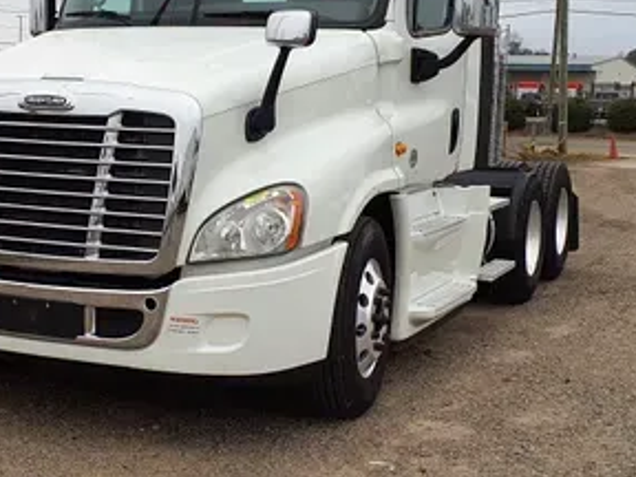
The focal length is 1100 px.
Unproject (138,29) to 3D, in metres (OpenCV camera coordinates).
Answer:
(-0.98, -1.15, 5.95)

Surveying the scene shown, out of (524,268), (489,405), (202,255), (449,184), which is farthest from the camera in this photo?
(524,268)

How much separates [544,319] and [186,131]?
4512 millimetres

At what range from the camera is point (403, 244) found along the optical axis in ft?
19.4

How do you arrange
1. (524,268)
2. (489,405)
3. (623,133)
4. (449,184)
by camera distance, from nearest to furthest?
(489,405), (449,184), (524,268), (623,133)

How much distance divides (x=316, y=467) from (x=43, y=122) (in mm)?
1939

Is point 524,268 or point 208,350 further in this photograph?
point 524,268

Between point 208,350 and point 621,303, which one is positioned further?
point 621,303

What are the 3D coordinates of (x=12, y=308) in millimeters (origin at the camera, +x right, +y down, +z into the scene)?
(-1404, 323, 4966)

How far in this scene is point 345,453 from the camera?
5.08m

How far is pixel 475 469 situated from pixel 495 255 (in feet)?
13.1

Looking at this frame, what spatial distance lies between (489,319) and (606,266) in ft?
9.97

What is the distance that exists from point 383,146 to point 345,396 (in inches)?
51.1

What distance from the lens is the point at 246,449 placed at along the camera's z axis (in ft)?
16.6

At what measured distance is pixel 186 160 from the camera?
4.68m

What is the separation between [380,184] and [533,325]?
297cm

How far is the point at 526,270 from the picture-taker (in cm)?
904

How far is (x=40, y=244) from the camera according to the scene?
488 cm

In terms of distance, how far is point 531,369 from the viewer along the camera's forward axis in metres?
6.82

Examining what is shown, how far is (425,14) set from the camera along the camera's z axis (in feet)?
21.3

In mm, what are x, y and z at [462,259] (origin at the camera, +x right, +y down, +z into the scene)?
(892, 126, 7131)

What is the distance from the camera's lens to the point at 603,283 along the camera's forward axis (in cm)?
1007

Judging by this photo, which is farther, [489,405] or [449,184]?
[449,184]
